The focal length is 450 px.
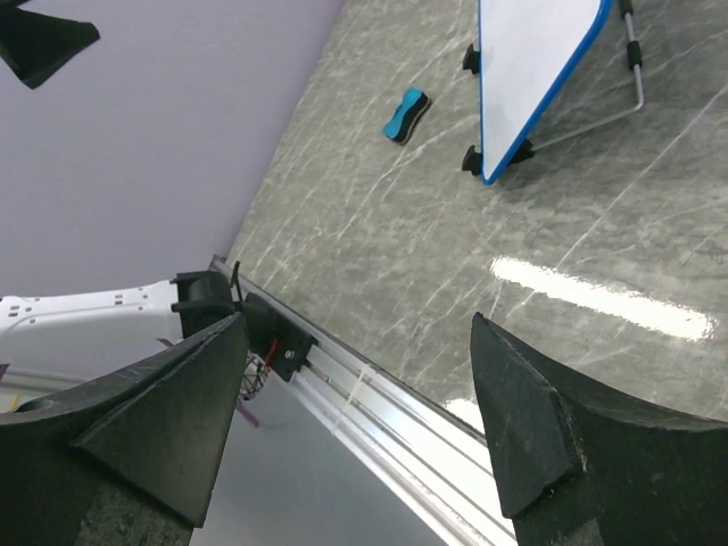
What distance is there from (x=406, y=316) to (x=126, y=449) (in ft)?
1.39

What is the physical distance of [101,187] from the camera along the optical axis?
2.432 ft

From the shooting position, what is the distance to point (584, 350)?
1.161 feet

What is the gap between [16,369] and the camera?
2.319 ft

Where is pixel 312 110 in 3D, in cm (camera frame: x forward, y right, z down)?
(81.6, -11.2, -29.3)

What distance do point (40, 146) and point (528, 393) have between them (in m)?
0.83

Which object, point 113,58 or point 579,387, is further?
point 113,58

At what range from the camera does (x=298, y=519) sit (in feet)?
1.65

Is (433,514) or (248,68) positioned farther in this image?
(248,68)

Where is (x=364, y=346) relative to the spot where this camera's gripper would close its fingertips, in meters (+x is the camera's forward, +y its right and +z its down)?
(0.376, -0.005, 0.070)

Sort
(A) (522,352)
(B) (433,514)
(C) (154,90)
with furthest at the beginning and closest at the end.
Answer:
(C) (154,90)
(B) (433,514)
(A) (522,352)

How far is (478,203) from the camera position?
47.7 cm

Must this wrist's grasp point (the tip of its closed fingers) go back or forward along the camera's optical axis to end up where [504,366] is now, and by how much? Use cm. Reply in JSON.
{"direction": "back", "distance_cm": 4.1}

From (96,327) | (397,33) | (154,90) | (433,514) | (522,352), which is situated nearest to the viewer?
(522,352)

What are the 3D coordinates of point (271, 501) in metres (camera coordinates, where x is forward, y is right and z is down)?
(0.547, -0.126, 0.284)

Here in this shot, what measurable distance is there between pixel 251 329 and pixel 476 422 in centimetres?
34.9

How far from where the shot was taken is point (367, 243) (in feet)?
1.91

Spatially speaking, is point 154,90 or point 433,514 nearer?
point 433,514

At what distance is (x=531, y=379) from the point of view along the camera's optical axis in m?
0.09

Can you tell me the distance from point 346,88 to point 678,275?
0.60 meters

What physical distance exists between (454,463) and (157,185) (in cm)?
68.4

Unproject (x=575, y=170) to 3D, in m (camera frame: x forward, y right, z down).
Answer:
(0.411, 0.187, -0.093)

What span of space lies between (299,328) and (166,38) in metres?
0.54

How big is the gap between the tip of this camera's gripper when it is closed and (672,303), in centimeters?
28.2

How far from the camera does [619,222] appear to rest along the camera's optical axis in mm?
367

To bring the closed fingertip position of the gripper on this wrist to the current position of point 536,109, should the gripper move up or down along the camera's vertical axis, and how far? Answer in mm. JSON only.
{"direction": "up", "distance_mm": 143}

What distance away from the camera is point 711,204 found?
0.33 metres
